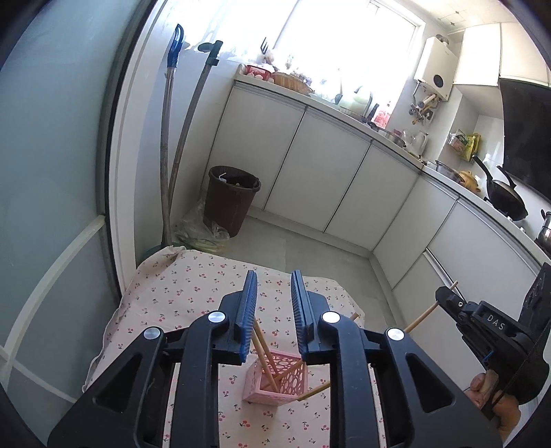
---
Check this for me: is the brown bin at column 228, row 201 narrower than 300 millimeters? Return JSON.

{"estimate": true}

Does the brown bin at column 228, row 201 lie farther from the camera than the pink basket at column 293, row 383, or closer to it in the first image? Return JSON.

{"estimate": "farther"}

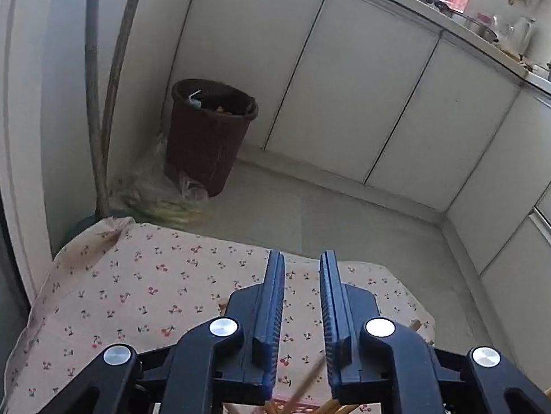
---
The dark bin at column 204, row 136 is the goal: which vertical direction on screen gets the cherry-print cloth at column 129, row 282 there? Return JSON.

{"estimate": "up"}

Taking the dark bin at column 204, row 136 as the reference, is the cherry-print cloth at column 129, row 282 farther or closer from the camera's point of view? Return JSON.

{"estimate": "closer"}

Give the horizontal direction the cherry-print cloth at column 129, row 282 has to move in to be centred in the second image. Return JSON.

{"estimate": "right"}

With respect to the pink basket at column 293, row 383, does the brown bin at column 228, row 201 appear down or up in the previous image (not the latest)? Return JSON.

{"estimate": "up"}

